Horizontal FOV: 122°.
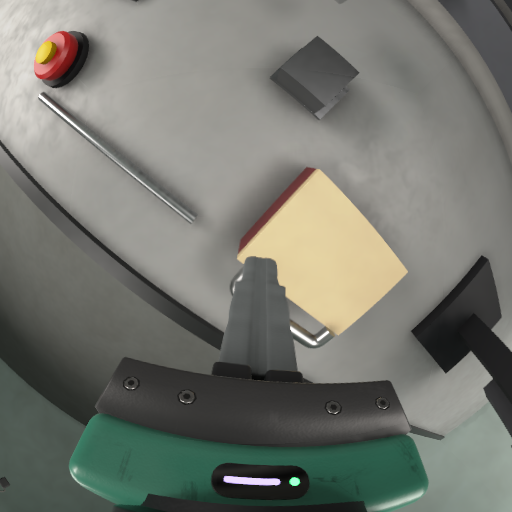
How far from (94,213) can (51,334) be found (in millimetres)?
2021

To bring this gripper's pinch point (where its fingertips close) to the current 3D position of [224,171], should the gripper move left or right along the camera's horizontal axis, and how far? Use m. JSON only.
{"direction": "left", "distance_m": 0.042}

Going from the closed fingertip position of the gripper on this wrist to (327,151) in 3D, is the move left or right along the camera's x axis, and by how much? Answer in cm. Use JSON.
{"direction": "right", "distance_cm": 8.8}

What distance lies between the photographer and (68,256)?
3.796 ft

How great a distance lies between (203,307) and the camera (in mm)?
366

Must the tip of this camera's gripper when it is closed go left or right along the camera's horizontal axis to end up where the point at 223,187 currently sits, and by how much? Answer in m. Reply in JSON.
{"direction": "left", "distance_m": 0.044}

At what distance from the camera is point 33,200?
27.7 centimetres

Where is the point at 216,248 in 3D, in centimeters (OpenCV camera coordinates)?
(-5.4, -1.0, 32.7)

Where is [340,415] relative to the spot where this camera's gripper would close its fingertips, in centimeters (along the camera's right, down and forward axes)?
(1.9, 3.1, -12.0)

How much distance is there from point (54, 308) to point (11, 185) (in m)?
0.951

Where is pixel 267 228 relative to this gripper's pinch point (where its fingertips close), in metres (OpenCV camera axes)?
(0.009, -0.037, 0.082)

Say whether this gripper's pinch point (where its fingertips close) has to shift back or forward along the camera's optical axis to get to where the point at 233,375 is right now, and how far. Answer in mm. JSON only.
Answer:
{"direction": "back", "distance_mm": 101}

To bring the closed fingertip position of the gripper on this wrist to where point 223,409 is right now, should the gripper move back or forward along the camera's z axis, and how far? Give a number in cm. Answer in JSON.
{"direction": "back", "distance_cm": 12.0}

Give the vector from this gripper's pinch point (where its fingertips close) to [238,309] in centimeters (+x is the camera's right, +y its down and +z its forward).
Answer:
(-1.0, 1.5, -6.4)

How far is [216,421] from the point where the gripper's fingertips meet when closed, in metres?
0.127

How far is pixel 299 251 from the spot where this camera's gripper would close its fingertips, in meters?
0.103

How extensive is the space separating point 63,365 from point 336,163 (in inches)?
103.58

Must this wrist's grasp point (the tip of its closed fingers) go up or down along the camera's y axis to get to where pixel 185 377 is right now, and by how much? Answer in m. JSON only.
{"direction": "down", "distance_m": 0.023}

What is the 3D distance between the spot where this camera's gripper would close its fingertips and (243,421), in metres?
0.126

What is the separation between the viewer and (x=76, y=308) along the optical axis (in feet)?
4.304
